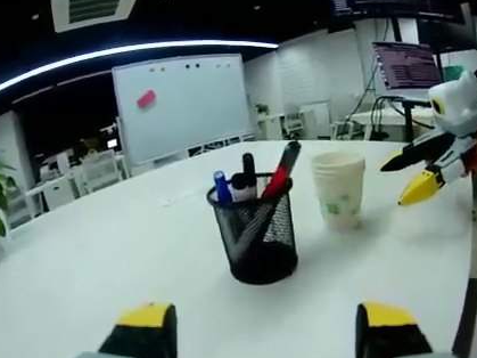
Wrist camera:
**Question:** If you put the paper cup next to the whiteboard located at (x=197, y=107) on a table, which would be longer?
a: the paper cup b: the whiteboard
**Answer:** b

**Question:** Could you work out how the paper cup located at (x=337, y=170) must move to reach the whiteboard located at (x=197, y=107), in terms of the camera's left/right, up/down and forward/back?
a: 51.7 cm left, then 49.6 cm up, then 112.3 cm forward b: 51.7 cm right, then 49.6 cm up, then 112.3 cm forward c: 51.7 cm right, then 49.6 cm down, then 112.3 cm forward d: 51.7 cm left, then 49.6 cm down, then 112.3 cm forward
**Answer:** a

